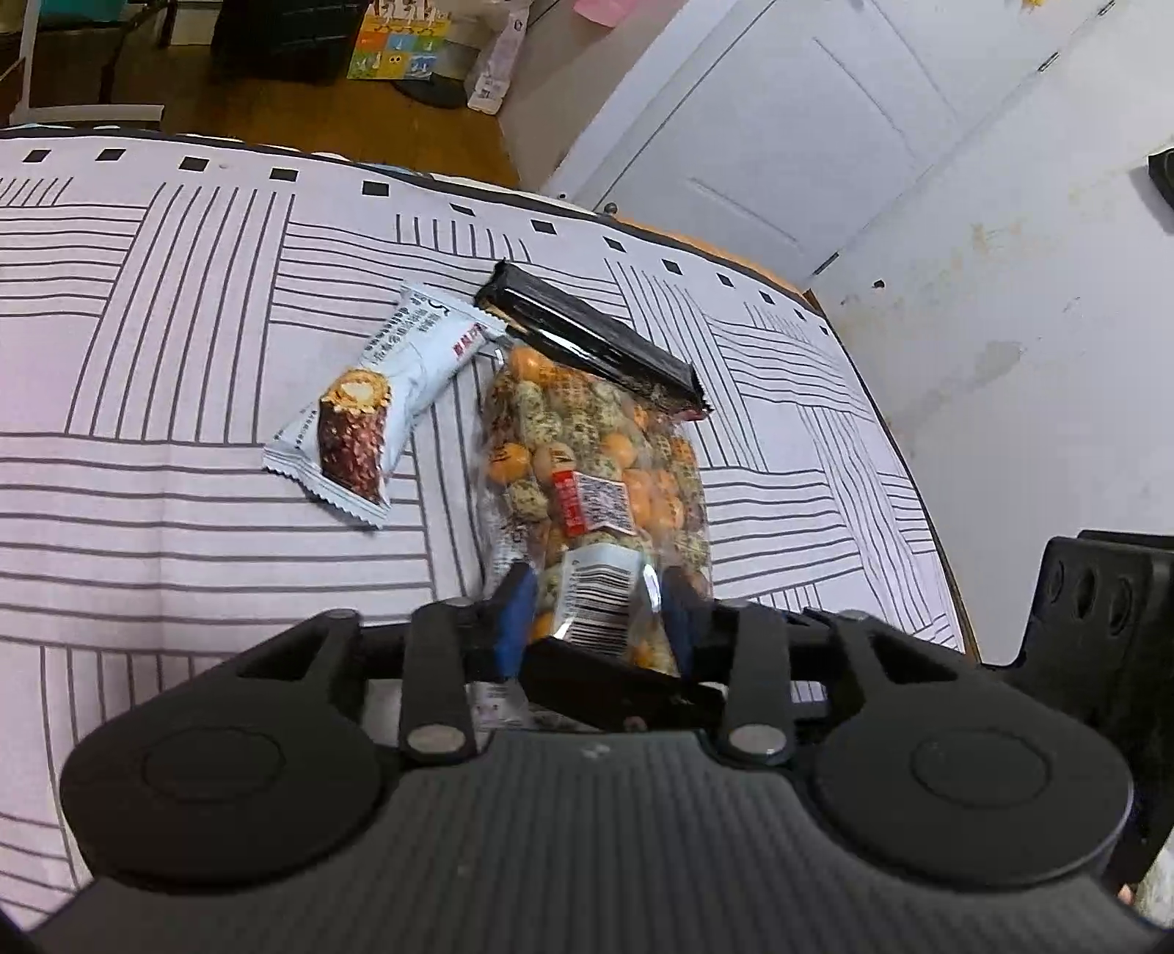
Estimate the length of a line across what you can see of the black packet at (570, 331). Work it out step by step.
Actual size ≈ 12.6 cm
Edges: (484, 284), (709, 407)
Size in pixels = √((709 - 484)² + (407 - 284)²) = 256 px
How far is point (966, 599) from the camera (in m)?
1.247
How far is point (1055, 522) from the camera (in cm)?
104.7
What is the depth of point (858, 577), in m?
0.307
